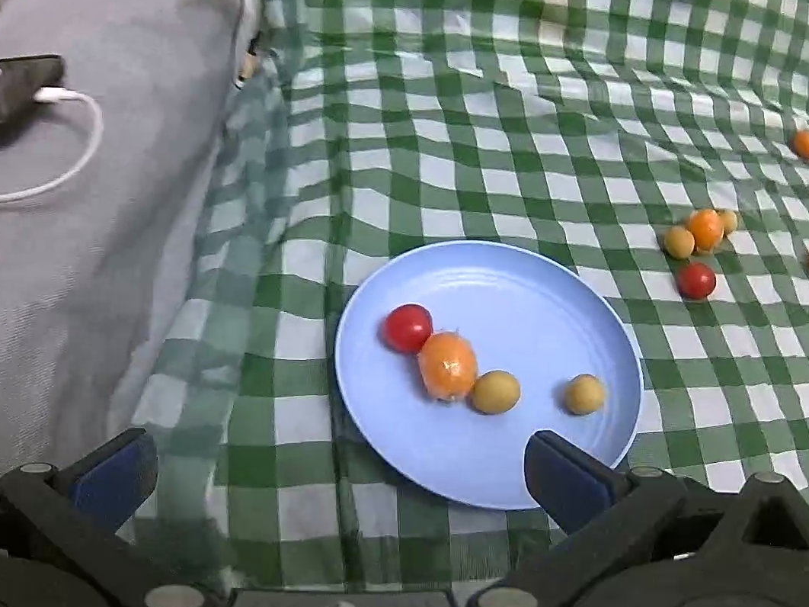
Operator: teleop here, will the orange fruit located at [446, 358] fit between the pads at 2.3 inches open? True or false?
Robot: True
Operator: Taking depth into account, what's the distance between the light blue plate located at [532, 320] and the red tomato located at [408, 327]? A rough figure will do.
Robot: That's roughly 4 inches.
